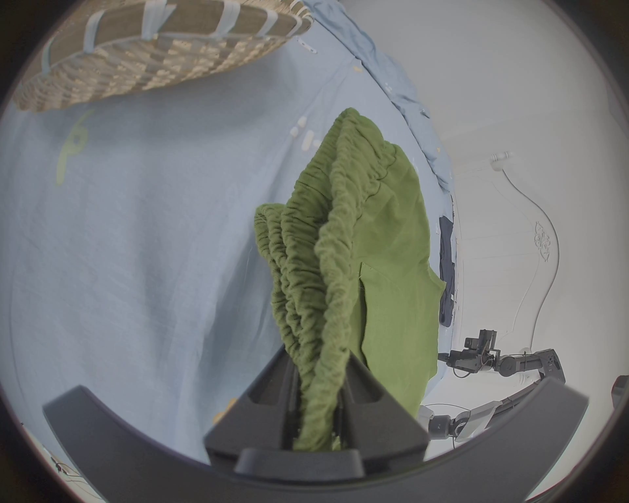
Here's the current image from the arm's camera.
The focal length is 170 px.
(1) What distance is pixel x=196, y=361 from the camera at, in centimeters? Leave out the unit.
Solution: 7.8
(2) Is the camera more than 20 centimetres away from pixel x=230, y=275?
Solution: no
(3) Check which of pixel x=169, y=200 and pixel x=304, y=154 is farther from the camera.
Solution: pixel x=304, y=154
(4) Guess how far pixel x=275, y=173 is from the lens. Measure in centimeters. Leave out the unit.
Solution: 12.5
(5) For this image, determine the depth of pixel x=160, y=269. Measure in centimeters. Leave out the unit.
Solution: 7.3
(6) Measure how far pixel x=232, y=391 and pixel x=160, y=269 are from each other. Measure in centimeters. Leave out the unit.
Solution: 9.1
